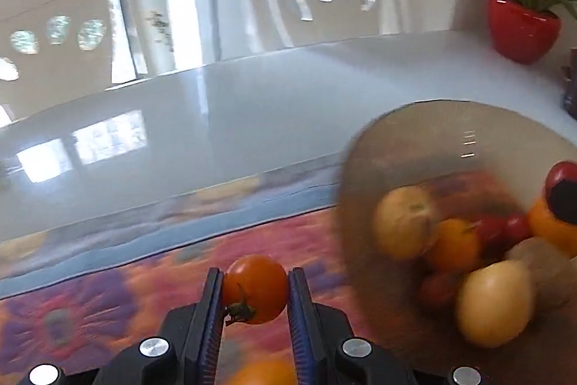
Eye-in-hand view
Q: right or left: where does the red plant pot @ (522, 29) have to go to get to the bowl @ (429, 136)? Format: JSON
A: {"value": "left"}
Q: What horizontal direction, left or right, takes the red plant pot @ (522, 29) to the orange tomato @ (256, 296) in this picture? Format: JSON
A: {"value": "left"}
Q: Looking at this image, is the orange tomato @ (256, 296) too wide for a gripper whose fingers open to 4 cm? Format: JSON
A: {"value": false}
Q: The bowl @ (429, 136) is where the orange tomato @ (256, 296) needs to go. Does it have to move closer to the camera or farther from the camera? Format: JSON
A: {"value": "farther"}
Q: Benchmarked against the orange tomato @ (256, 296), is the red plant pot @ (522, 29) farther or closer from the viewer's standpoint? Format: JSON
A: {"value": "farther"}
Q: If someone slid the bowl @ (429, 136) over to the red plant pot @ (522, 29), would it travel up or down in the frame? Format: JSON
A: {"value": "up"}
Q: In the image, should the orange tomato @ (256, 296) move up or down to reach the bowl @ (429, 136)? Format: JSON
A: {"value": "up"}
